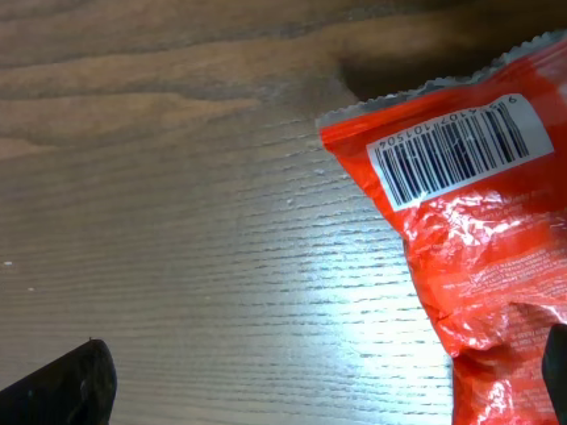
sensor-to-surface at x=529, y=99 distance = 10.6 cm
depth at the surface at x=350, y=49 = 14.2 cm
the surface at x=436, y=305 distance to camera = 13.5 cm
